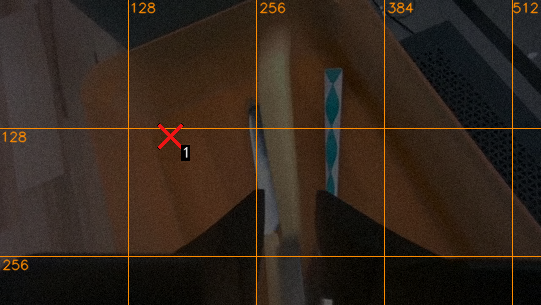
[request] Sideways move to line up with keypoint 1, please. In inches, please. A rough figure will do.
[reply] 4 in left
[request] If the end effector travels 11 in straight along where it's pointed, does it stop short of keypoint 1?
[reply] No
